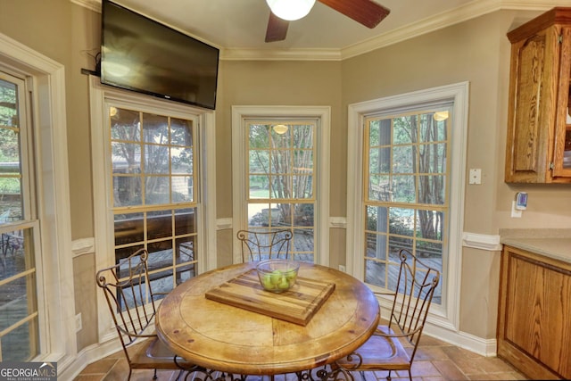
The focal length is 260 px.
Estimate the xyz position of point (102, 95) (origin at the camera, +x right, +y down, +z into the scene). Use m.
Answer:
(-1.37, -0.71, 1.97)

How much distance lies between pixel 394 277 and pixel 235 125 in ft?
7.34

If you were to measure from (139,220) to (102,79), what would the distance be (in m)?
1.13

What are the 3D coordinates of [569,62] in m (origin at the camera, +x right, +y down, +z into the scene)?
(1.85, -0.84, 1.73)

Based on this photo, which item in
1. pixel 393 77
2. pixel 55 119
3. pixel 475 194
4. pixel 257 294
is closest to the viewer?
pixel 257 294

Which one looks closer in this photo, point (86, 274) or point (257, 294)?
point (257, 294)

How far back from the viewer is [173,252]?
255 cm

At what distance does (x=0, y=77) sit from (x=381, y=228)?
3.03 metres

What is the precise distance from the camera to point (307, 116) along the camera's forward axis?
2783 mm

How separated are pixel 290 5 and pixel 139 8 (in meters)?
1.44

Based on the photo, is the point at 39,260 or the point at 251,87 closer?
the point at 39,260

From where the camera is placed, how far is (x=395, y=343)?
1.50 m

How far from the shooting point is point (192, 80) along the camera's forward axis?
2393 mm

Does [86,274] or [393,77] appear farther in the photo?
[393,77]

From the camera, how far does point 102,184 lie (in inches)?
79.1

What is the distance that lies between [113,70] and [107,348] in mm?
2121

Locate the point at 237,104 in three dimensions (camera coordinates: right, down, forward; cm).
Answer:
(-49, -89, 274)

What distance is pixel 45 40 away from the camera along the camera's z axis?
1.63m

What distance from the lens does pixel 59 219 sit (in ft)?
5.73

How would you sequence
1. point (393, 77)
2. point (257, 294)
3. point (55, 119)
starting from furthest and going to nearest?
point (393, 77) → point (55, 119) → point (257, 294)

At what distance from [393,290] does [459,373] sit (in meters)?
0.85

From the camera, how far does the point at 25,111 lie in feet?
5.42

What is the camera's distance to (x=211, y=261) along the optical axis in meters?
2.70
